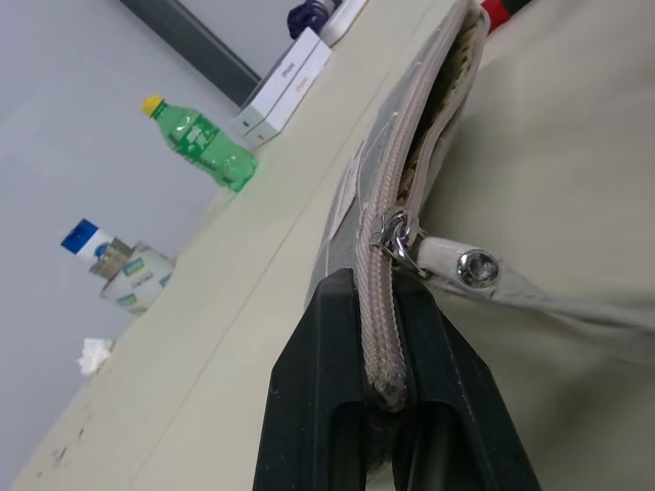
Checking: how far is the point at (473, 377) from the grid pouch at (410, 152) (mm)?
58 millimetres
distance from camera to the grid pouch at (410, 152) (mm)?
100 millimetres
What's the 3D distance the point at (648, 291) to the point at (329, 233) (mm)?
88 millimetres
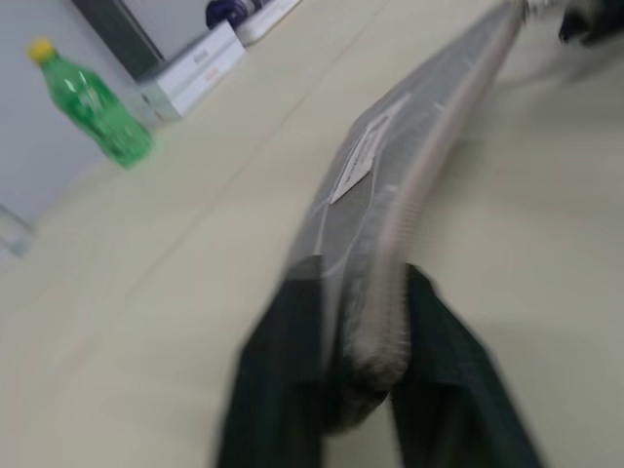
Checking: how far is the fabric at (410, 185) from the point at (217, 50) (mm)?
554 millimetres
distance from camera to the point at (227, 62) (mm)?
563 millimetres
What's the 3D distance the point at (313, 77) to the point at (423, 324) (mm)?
361 millimetres
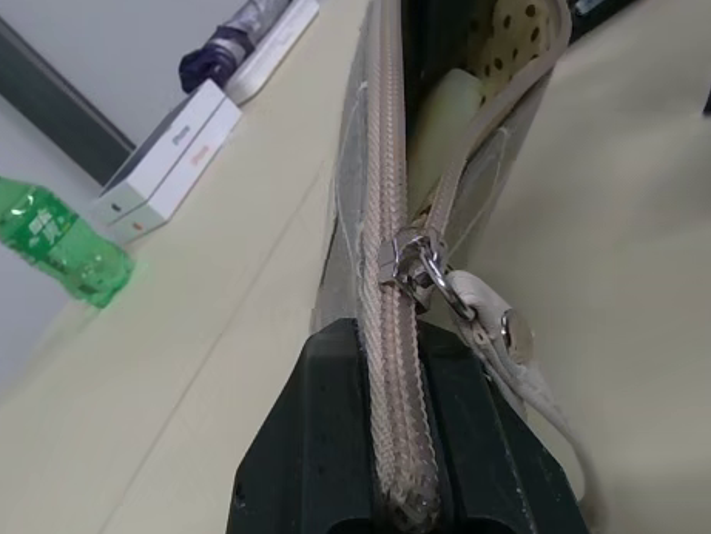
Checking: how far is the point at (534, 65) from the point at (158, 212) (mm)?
486 millimetres
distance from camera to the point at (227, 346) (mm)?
312 millimetres
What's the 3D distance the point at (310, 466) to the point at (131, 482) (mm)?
258 millimetres
